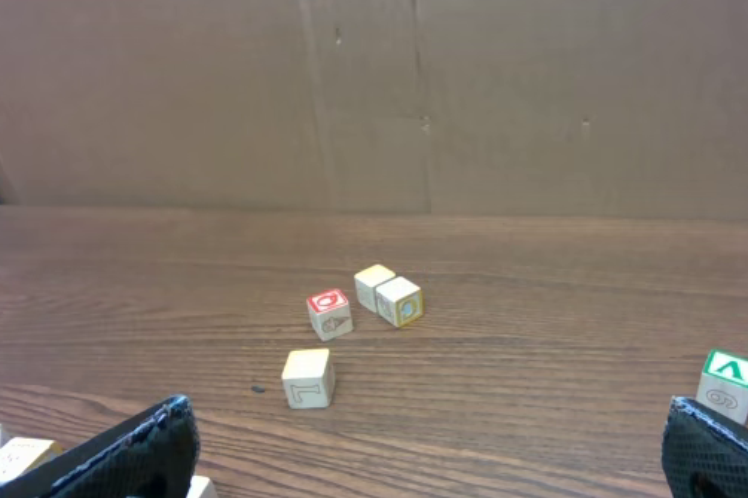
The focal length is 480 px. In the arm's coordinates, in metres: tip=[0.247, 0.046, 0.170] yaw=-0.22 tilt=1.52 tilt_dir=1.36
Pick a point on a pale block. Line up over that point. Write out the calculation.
Pale block: pixel (330, 309)
Going straight down, the gripper lands: below the image
Error right in the image ≈ -0.097 m
Error up in the image ≈ 0.273 m
Image right, in the arm's axes = (cos(yaw), sin(yaw)) = (cos(-0.22), sin(-0.22)) = (0.976, -0.218)
Image up, in the arm's axes = (-sin(yaw), cos(yaw)) = (0.218, 0.976)
Move = error right × image right + error up × image up = -0.097 × (0.976, -0.218) + 0.273 × (0.218, 0.976) = (-0.035, 0.288) m
Goal = tip + move = (0.247, 0.046) + (-0.035, 0.288) = (0.212, 0.334) m
Length of the move = √((-0.035)² + 0.288²) = 0.290 m
Lined up to begin with (within 0.02 m)? 0.290 ≥ 0.02, so no
